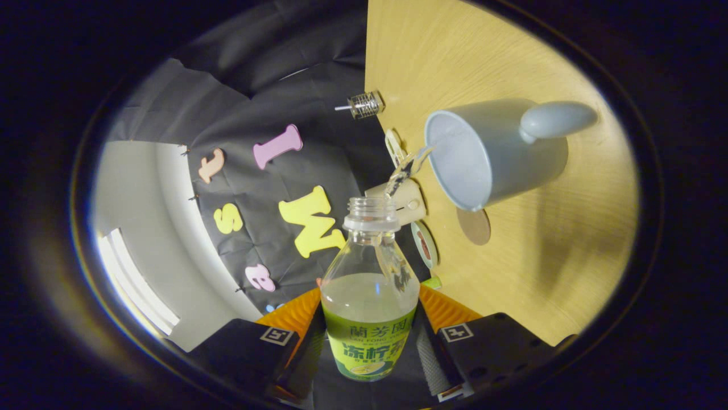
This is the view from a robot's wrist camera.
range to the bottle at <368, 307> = 8.5 cm
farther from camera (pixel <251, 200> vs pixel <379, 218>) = Pixel <251, 200>
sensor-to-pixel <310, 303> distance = 10.3 cm
